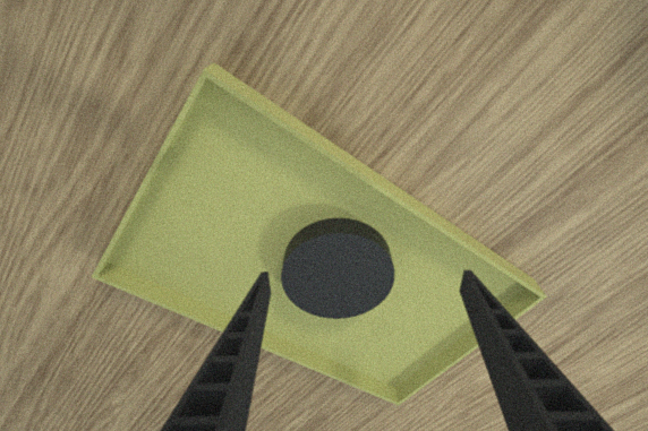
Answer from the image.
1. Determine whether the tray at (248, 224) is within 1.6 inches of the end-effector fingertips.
no
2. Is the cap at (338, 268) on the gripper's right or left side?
left
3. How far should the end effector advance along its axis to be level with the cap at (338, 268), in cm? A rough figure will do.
4 centimetres
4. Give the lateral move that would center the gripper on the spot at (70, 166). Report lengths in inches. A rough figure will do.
left by 5 inches
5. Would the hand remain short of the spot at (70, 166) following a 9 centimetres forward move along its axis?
no
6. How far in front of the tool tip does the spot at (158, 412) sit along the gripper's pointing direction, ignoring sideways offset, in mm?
47 millimetres
